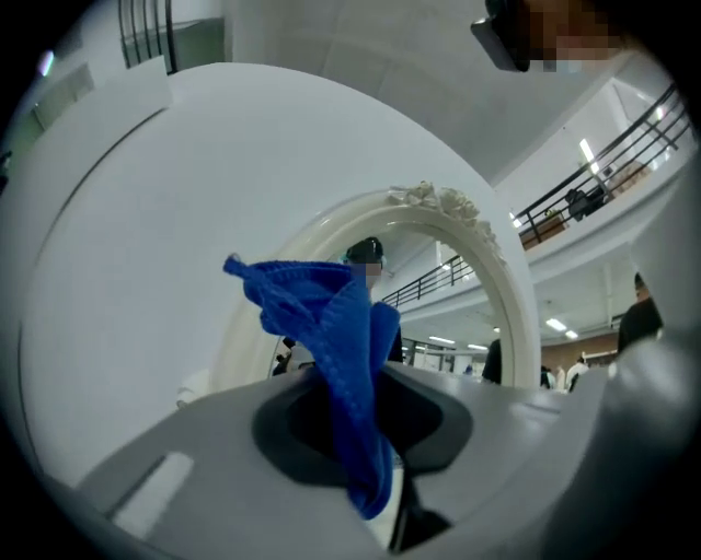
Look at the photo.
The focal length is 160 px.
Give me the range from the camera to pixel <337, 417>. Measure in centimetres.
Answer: 7.5
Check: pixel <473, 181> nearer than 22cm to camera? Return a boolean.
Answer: false
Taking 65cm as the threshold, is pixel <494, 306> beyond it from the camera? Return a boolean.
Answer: false
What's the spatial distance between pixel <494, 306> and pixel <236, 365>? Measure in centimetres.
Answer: 47.7
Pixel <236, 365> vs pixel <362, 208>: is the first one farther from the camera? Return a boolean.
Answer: false
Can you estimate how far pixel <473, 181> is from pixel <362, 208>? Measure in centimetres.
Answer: 66.8
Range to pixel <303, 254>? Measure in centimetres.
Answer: 17.8
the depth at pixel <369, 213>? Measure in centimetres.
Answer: 22.6
